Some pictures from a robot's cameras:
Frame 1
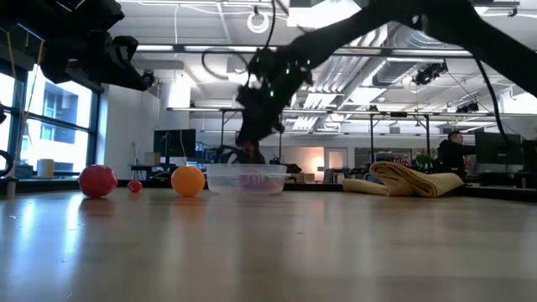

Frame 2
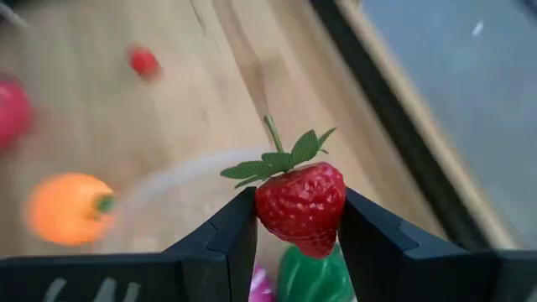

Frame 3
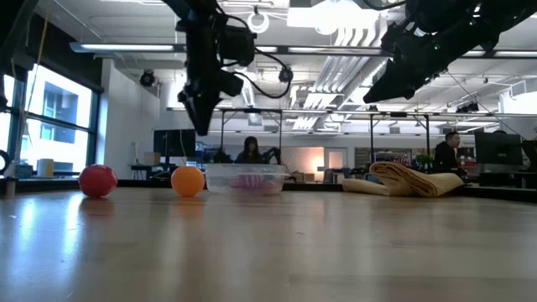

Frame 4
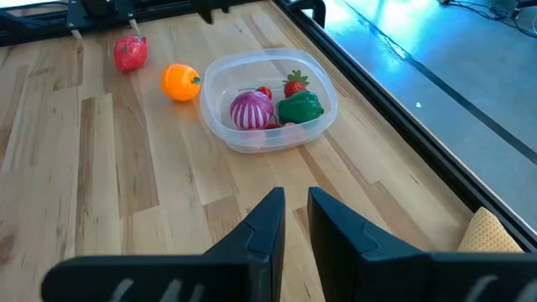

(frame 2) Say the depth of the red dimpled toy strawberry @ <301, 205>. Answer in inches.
About 3.3 inches from the camera.
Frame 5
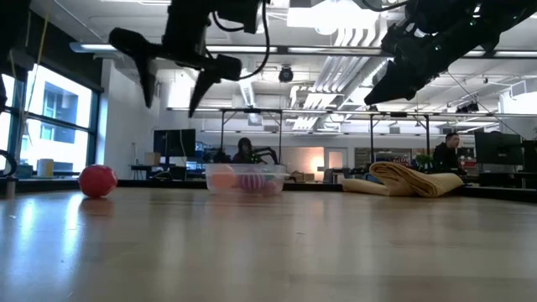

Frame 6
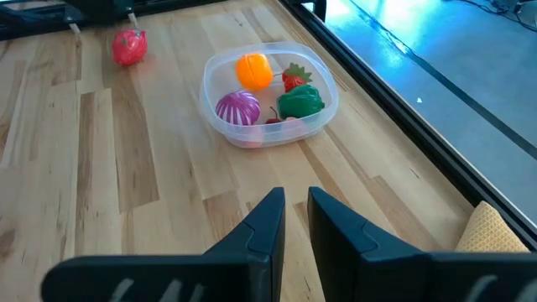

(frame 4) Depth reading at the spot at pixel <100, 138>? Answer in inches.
14.5 inches, roughly.
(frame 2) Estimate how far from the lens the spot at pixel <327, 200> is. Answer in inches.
I'd estimate 3.4 inches.
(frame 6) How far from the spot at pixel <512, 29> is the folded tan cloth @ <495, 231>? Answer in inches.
About 114.0 inches, straight-line.
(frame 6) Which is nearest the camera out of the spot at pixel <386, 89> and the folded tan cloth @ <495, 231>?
The folded tan cloth @ <495, 231> sits closer.
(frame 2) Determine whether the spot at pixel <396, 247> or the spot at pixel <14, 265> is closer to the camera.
It looks like the spot at pixel <14, 265> is nearer.
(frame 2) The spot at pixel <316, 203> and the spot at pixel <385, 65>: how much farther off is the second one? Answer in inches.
My estimate is 6.3 inches.
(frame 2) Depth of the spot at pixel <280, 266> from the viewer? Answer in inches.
Around 8.0 inches.
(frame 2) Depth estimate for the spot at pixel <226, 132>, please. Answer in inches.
Its depth is about 9.8 inches.
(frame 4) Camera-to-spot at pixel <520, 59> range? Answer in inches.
Maybe 80.8 inches.
